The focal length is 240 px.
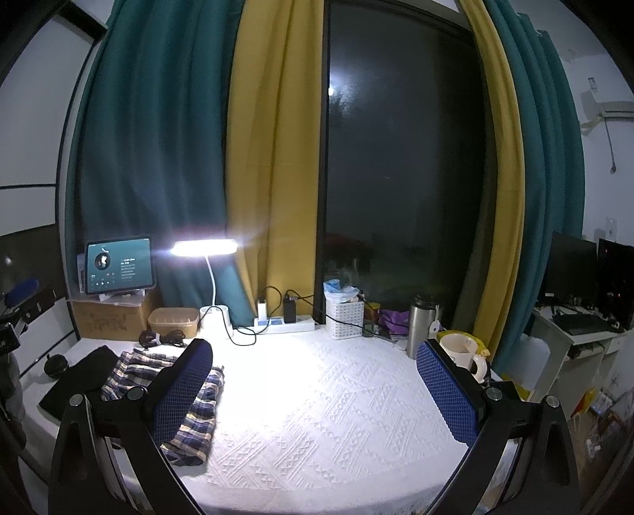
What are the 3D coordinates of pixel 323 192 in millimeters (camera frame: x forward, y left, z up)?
(681, -27, 223)

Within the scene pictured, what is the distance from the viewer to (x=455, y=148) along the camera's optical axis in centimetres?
73.8

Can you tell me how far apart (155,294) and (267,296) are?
0.385 meters

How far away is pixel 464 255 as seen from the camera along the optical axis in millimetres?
800

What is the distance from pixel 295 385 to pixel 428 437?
0.995 ft

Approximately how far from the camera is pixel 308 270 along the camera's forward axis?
73.3 cm

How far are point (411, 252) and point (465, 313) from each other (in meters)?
0.332

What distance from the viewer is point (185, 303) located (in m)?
0.712

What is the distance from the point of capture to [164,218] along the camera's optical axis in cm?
60.2

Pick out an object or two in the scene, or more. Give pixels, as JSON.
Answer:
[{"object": "dark cloth", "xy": [81, 378]}]

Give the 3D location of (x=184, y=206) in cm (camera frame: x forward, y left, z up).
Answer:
(59.9, 36.7, 17.7)

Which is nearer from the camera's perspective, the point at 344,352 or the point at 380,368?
the point at 380,368

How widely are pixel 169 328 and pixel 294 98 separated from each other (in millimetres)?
744

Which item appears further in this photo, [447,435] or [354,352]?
[354,352]

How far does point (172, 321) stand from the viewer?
2.024 ft

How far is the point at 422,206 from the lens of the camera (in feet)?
2.545

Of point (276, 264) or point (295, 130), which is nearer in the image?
point (295, 130)

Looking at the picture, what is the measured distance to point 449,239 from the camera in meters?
0.809
